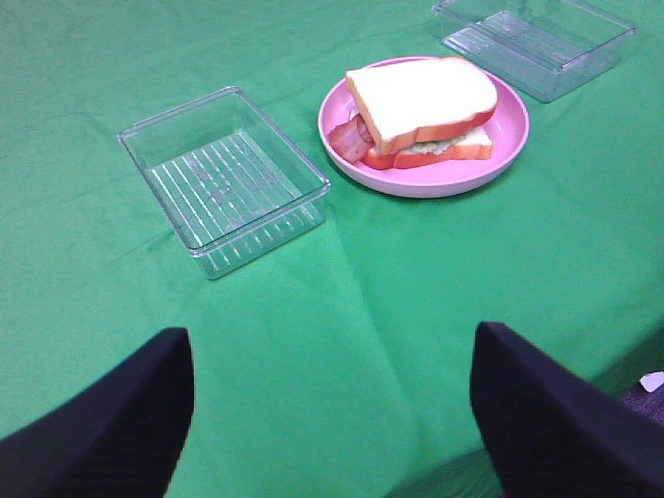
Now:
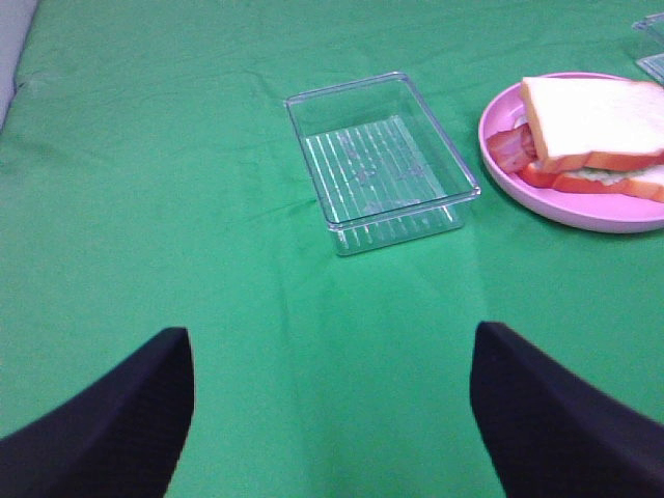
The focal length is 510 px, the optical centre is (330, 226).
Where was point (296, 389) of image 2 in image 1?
[193, 426]
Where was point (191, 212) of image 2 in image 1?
[39, 274]
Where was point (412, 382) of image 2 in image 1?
[307, 382]
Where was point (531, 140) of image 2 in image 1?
[366, 128]
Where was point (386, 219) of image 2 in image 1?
[249, 231]
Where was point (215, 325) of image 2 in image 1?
hidden
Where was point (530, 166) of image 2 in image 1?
[371, 152]
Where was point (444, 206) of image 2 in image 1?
[302, 206]
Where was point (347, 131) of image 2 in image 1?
[193, 153]
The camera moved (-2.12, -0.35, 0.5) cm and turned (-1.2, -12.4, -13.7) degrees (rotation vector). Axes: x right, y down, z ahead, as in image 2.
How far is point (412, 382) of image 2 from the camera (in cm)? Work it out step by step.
Same point in image 1: (307, 382)
Lens distortion: small
Without the rotation = (307, 382) rotated by (1.2, 12.4, 13.7) degrees = (382, 375)
Disparity in x = 382 − 412 = -30 px
Pixels from centre = 382 − 330 = 52 px
Depth = (focal length × move right − pixels from centre × move ahead) / disparity = (510 × (-2.12) − 52 × 0.5) / (-30) = (-1081.2 − 26) / (-30) = -1107.2 / (-30) = 36.9 cm
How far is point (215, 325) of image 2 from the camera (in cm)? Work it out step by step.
Same point in image 1: hidden, so can't triangulate
Estimated depth ≈ 41.6 cm
